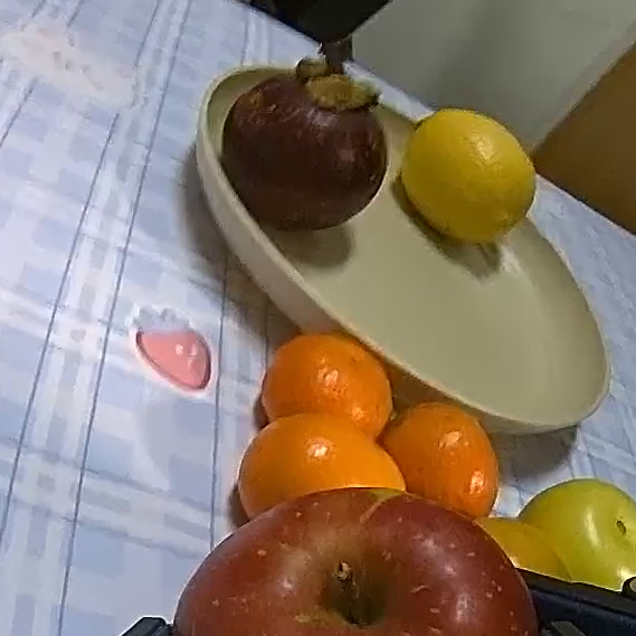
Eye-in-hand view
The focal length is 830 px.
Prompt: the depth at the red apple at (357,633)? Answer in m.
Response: Somewhere near 0.122 m.

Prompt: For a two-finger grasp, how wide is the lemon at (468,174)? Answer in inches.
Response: I'd estimate 2.3 in.

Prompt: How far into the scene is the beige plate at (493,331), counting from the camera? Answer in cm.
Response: It's about 30.7 cm away.

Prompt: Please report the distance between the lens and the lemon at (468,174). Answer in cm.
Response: 33.2 cm.

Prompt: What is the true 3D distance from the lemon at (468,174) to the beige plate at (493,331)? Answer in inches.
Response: About 2.9 in, straight-line.

